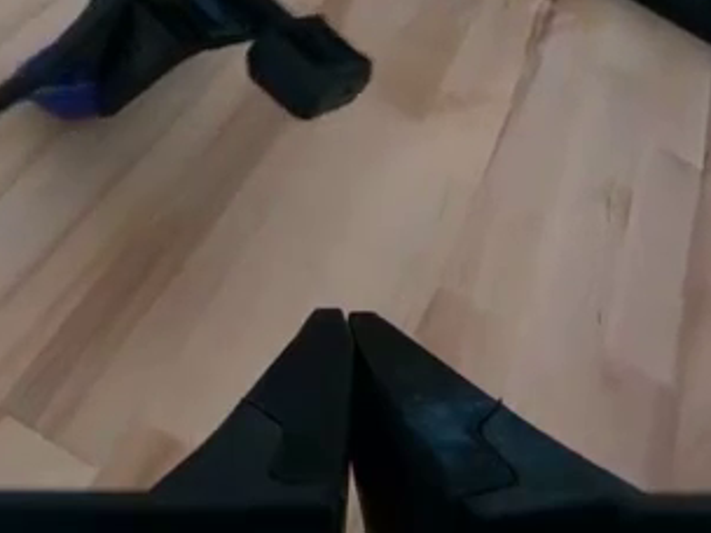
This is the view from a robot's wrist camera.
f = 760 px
Input: Can you estimate how far the spot at pixel column 677, row 293 is from the spot at pixel column 225, row 54 in centimeters?
Output: 29.5
Input: Is the spot at pixel column 351, row 54 nearer the camera than the spot at pixel column 684, row 309, or is it the reverse?
Output: spot at pixel column 351, row 54
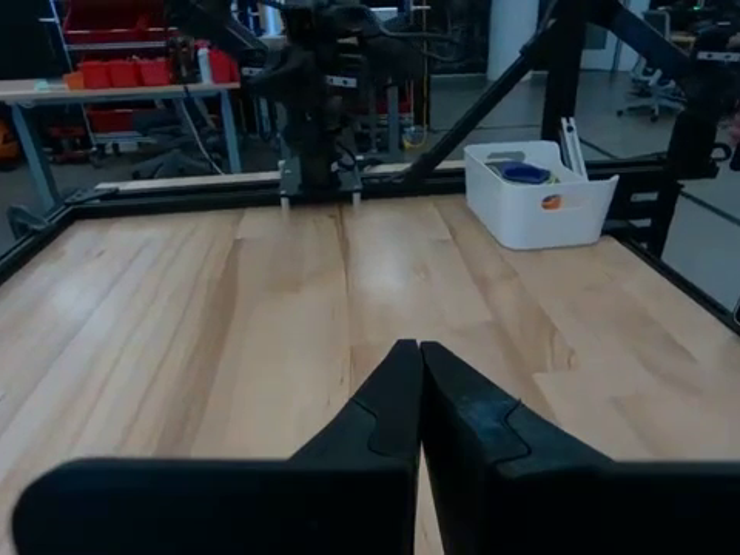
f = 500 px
Input: Can you estimate how far the spot at pixel column 174, row 267 is from the spot at pixel column 204, row 361 in centimeters?
Output: 20.2
Input: Is the spot at pixel column 233, row 102 nearer the camera than the spot at pixel column 204, row 361, or is it the reverse?
Output: spot at pixel column 204, row 361
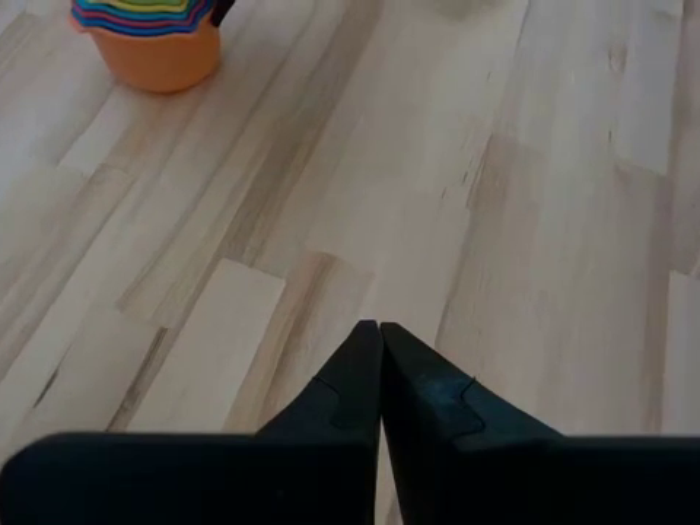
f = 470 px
Input: Can you estimate how far the spot at pixel column 477, row 359 is from the spot at pixel column 298, row 88 in centimeters?
Output: 22.3
Input: Is the spot at pixel column 298, row 88 nearer the camera than the spot at pixel column 477, row 359, or is it the reverse?
Output: spot at pixel column 477, row 359
